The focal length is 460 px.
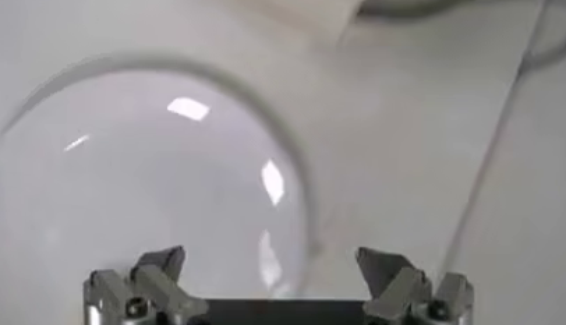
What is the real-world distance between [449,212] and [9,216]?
0.457 m

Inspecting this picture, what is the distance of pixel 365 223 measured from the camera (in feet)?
1.650

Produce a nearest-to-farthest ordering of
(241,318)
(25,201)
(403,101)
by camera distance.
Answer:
(241,318)
(25,201)
(403,101)

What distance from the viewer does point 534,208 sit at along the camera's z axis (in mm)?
556

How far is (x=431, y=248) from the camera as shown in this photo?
1.723 feet

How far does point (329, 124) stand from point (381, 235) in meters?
0.133

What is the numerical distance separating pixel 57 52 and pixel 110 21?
58mm

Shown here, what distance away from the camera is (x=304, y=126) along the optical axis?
48.3cm

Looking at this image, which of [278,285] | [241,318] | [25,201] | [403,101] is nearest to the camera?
[241,318]

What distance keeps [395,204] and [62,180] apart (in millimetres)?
345

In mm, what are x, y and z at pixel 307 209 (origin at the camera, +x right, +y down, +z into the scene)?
(24, 49, 485)

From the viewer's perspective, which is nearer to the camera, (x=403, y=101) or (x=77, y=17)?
(x=77, y=17)

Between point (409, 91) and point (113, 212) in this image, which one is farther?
point (409, 91)

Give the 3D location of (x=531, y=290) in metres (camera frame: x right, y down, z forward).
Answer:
(0.288, 0.148, 0.554)

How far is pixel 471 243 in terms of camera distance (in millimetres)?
533

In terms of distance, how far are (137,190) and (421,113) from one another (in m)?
0.319

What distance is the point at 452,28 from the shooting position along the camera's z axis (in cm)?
53.1

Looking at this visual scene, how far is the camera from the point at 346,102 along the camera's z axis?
496 mm

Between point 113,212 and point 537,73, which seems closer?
point 113,212

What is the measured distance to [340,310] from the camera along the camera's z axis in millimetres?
161

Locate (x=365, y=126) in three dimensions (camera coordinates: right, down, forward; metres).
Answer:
(0.089, -0.040, 0.502)

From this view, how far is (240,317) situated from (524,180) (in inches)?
19.50

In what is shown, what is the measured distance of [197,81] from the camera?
16.66 inches
